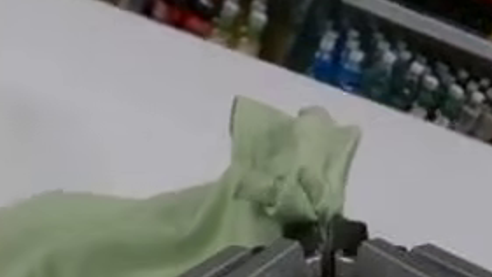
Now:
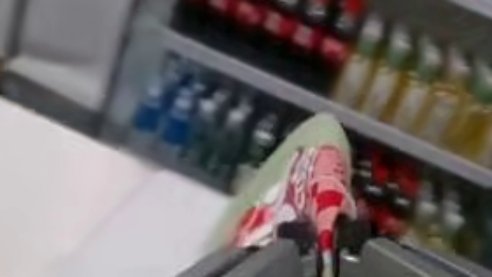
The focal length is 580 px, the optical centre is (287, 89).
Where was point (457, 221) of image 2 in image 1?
[263, 20]
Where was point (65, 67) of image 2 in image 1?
out of view
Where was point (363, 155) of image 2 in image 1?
out of view
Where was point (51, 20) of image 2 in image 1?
out of view
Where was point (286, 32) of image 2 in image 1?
out of view
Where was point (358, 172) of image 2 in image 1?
out of view
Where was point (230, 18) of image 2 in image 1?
out of view
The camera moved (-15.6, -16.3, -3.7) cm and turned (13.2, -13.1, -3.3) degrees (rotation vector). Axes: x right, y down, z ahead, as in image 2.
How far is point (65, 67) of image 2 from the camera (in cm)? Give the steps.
In image 1: out of view, so can't triangulate
Estimated depth: about 214.6 cm
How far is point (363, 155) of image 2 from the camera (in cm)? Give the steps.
In image 1: out of view, so can't triangulate
Estimated depth: about 148.6 cm
